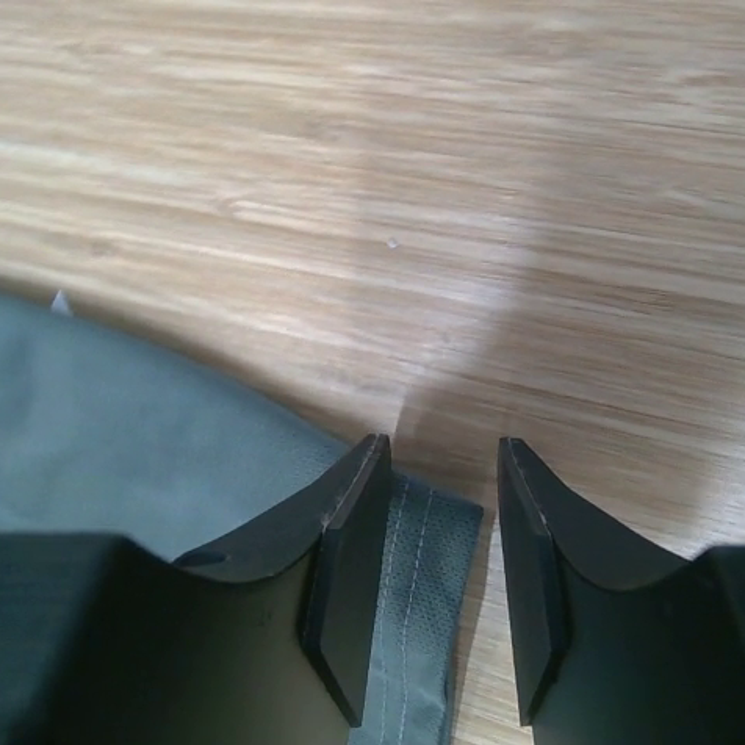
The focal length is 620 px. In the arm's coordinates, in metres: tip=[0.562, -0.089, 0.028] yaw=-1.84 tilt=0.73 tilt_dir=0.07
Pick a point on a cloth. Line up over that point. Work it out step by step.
Cloth: pixel (85, 429)
Going straight down, the gripper lands at: (449, 439)
Offset right in the image ~ -0.112 m
Offset up in the image ~ -0.006 m
Image right, in the arm's axes = (cos(yaw), sin(yaw)) = (cos(-1.84), sin(-1.84)) = (-0.266, -0.964)
Image up, in the arm's axes = (-sin(yaw), cos(yaw)) = (0.964, -0.266)
Move = offset right * image right + offset up * image up = -0.112 * (-0.266, -0.964) + (-0.006) * (0.964, -0.266) = (0.024, 0.110) m
Goal = tip + move = (0.562, -0.089) + (0.024, 0.110) = (0.586, 0.021) m
Length of the move = sqrt(0.024**2 + 0.110**2) = 0.113 m
Lined up before the move (within 0.02 m)? 0.113 >= 0.02, so no
